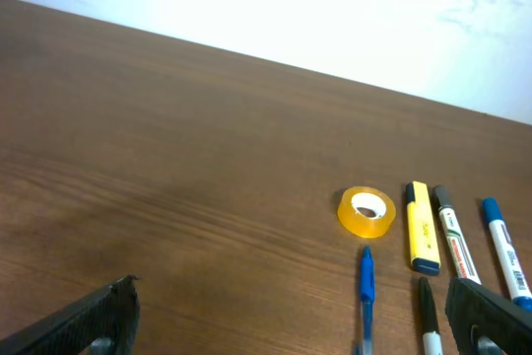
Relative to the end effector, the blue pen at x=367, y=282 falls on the right.
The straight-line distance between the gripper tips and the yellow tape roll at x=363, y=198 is 247 millimetres.
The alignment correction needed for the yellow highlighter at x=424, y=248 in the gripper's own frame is 118 millimetres to the right and 112 millimetres down.
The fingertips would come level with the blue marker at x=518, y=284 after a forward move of 144 millimetres.
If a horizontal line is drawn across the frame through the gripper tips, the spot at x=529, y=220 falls above it.
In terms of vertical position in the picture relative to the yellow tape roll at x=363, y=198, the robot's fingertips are further down.
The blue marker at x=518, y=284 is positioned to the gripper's right.
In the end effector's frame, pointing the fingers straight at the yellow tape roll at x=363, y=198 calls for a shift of 68 millimetres to the right and 87 millimetres down.
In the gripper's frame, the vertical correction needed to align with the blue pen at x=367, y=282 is 118 millimetres down.
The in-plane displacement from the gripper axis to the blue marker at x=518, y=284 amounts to 196 millimetres to the right and 132 millimetres down.
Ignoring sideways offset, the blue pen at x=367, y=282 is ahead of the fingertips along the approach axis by 132 millimetres.
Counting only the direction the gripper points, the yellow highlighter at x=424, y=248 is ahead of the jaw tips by 171 millimetres.
